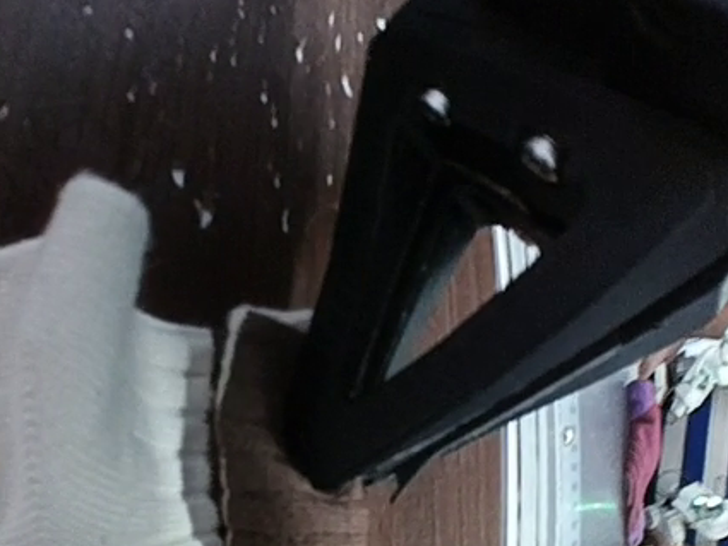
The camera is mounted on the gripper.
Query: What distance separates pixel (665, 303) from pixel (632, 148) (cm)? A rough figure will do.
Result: 3 centimetres or so.
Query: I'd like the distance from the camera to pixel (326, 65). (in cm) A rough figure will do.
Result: The camera is 15 centimetres from pixel (326, 65).
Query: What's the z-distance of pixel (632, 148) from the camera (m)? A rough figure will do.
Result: Roughly 0.07 metres from the viewpoint.
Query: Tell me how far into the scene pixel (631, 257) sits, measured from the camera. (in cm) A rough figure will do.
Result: 7 centimetres or so.
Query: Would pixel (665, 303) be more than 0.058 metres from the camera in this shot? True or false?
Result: True.
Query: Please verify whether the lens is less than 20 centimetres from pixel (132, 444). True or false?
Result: True.
